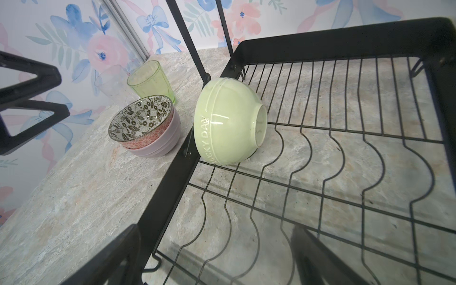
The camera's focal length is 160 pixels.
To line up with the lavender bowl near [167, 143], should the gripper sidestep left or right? left
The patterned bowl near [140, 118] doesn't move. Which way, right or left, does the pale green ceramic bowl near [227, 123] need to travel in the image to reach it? left
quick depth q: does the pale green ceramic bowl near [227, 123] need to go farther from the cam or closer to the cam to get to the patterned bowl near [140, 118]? farther
